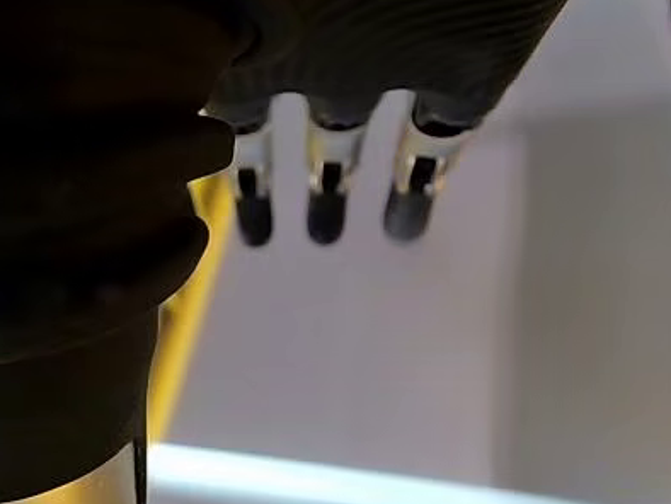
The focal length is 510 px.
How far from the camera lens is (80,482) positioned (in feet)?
0.237

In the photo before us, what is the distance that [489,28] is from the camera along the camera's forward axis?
0.295ft

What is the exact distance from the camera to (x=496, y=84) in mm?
108

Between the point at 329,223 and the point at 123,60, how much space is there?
15.4 cm

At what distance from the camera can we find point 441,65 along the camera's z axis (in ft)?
0.326

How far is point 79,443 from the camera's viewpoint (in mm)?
69

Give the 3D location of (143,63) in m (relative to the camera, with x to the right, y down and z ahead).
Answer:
(-0.022, -0.021, 0.057)

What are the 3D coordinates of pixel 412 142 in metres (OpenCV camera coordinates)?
(0.020, -0.029, 0.146)

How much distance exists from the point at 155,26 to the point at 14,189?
24mm

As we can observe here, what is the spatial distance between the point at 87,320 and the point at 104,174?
0.017 meters

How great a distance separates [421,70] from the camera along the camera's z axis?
0.101 m

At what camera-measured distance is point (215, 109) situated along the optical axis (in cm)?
11.9

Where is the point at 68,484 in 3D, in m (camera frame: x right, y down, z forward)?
(-0.040, 0.035, 0.071)

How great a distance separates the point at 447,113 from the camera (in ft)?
0.395

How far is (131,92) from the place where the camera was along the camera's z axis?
5.8 cm
